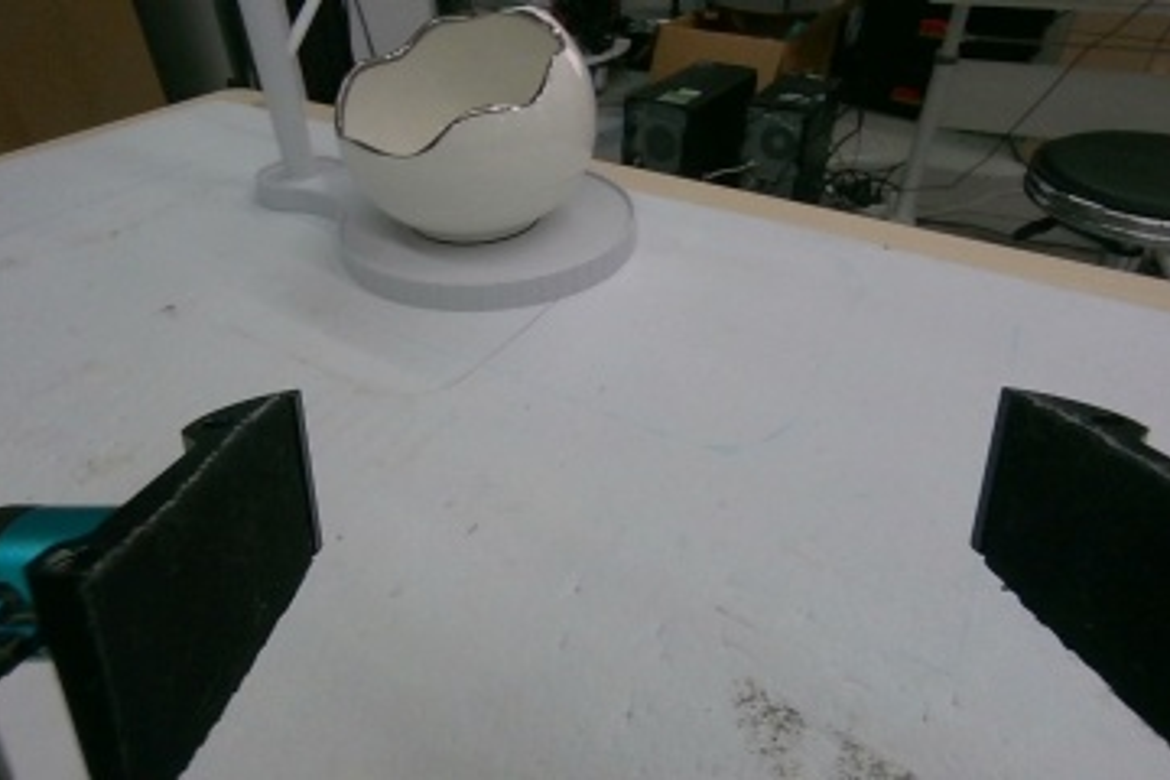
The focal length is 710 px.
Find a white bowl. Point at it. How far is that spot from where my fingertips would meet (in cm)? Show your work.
Where the fingertips would meet: at (623, 430), depth: about 11.2 cm
White bowl: at (485, 164), depth: about 32.2 cm
Ahead = object depth - fingertip depth = 32.2 - 11.2 = 21.0 cm
Right of the fingertips: about -4.6 cm
Down from the fingertips: about -10.9 cm
Distance = sqrt(ahead^2 + right^2 + down^2) = sqrt(21.0^2 + (-4.6)^2 + (-10.9)^2) = 24.1 cm
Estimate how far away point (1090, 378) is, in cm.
30.4
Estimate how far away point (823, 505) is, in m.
0.248
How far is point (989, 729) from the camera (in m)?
0.186
